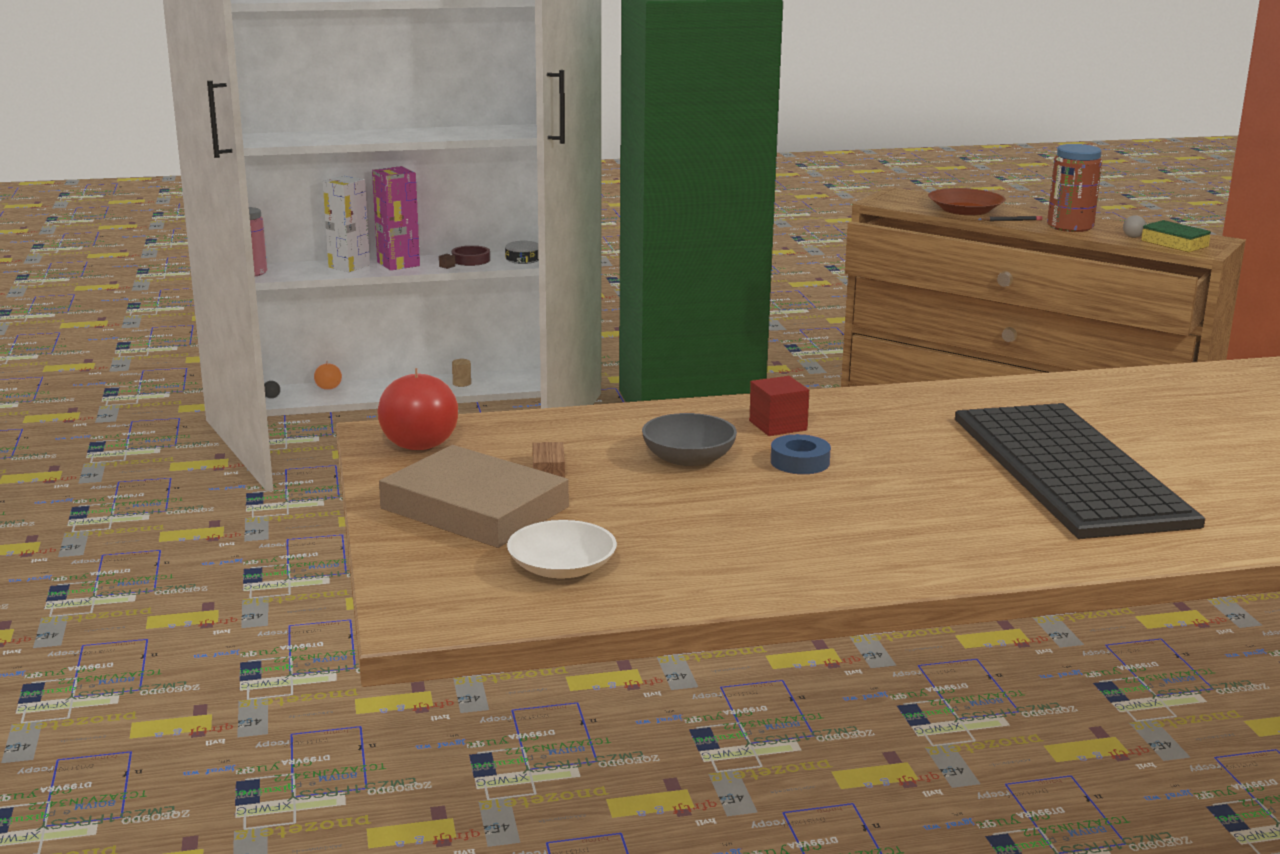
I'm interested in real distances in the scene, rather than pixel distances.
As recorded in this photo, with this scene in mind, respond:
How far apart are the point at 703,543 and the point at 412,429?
34.7cm

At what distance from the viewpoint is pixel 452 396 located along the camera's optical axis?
5.319 ft

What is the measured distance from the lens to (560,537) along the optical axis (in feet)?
4.677

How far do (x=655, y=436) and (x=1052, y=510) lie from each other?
1.351 feet

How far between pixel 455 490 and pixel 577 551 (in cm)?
14.1

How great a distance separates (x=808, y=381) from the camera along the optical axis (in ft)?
12.612

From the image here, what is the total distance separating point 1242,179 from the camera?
3.826 meters

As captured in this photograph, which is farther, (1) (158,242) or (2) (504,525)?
(1) (158,242)

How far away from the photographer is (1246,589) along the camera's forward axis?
4.646 ft

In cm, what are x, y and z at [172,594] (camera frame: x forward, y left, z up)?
(280.0, 84.3, -30.2)

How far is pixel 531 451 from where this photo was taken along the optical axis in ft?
5.363

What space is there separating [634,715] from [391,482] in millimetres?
1071

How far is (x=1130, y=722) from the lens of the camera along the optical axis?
2446 mm

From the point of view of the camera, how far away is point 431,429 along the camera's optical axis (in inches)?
62.91

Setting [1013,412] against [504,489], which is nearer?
[504,489]

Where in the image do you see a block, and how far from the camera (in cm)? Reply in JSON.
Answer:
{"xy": [549, 457], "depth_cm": 157.3}

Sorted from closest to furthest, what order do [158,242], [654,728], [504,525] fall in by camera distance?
[504,525], [654,728], [158,242]

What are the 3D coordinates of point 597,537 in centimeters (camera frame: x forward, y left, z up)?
(141.5, 3.9, -10.1)
